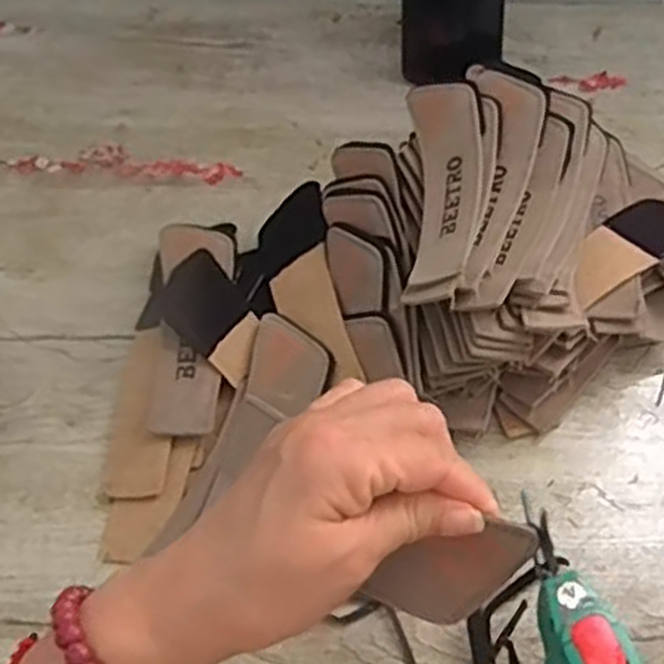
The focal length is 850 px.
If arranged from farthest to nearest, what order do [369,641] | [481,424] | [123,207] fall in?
[123,207]
[481,424]
[369,641]

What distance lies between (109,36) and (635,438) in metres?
0.573

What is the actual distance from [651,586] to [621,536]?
33mm

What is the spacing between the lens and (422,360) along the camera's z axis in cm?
50.9

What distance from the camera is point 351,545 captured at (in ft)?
0.934

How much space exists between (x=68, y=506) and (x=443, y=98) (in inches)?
13.47

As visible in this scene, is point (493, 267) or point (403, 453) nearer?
point (403, 453)

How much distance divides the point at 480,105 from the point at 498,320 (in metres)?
0.153

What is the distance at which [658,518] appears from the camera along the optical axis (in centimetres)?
48.3

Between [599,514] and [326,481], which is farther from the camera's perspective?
[599,514]

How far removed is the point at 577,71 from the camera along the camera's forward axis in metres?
0.726

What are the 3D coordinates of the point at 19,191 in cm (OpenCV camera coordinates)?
(-22.6, -10.4, 68.7)

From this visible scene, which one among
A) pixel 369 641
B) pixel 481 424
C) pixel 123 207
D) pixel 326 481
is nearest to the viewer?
pixel 326 481

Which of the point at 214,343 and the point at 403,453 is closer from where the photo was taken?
the point at 403,453

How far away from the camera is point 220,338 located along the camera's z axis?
552 millimetres

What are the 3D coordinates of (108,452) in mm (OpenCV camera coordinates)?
(-130, 73, 540)

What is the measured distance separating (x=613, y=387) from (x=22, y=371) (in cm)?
38.2

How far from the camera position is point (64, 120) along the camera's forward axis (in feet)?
2.397

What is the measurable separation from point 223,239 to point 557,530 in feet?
0.984

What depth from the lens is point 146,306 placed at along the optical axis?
0.592m

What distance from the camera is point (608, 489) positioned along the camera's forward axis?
497 mm

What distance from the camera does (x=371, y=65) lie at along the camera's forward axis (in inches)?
29.60

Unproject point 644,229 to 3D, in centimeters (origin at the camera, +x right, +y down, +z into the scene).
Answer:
(20.6, -6.8, 53.8)
